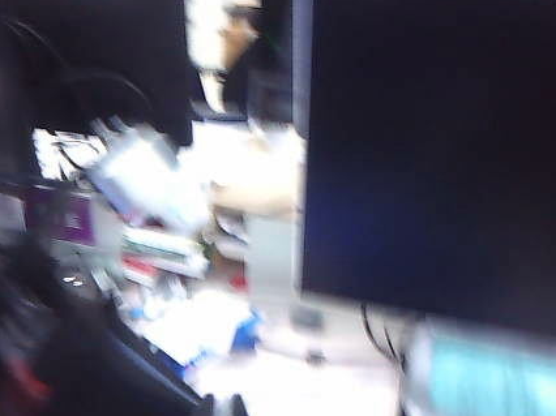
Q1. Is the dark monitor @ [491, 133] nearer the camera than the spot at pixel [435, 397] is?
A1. yes

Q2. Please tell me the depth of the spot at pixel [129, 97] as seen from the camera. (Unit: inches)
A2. 35.1 inches

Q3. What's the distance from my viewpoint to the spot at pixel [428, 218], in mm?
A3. 530 millimeters

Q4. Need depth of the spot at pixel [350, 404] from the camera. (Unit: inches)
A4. 28.6 inches

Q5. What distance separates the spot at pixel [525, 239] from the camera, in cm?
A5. 51.8 centimeters

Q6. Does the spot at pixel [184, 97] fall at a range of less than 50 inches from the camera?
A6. yes

